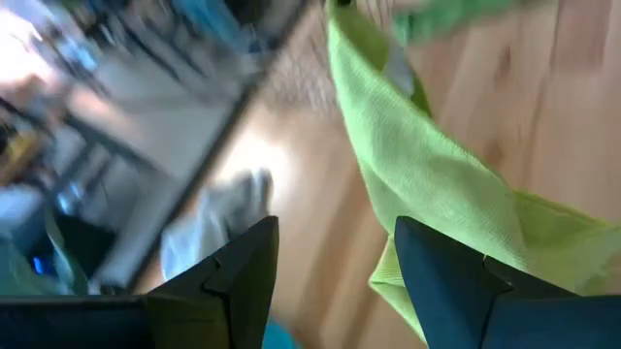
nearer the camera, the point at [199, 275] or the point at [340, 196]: The point at [199, 275].
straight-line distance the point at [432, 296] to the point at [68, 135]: 129 inches.
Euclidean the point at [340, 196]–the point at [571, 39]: 12 inches.
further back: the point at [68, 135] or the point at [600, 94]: The point at [68, 135].
